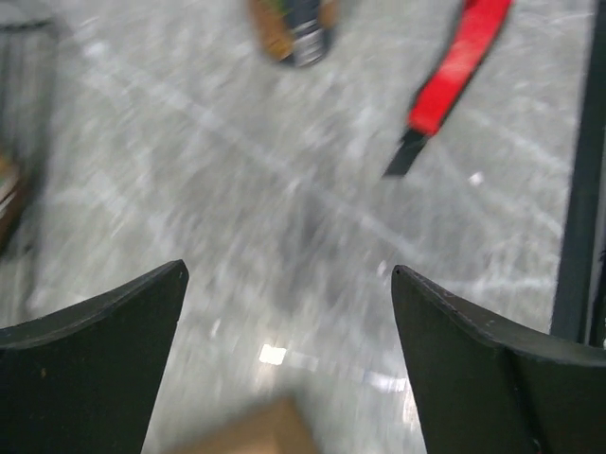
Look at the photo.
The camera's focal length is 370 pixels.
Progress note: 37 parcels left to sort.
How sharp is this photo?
The photo is blurry, with most of the scene smeared or out of focus.
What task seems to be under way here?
The open gripper seems to be moving over the grey surface, perhaps to pick something up, but the exact task isn't clear.
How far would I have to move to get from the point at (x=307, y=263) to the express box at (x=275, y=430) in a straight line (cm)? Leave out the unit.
12.5
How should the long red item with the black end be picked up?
Close the fingers across its narrow width so that it is held securely.
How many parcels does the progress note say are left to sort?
There are 37 parcels left to sort.
